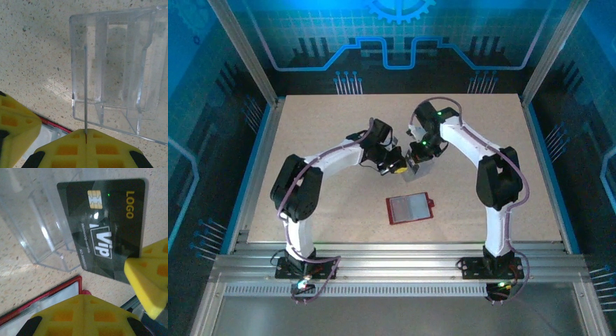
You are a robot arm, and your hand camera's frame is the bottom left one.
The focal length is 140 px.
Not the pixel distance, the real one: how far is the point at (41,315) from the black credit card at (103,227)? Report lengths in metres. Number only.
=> 0.064
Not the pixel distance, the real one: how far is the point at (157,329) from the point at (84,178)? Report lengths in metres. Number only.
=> 0.755
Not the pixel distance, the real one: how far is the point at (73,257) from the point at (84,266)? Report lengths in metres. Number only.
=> 0.063
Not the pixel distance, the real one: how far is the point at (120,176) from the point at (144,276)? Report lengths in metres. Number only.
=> 0.170
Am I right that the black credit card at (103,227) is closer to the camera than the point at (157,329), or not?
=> yes
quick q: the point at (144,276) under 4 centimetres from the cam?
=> no
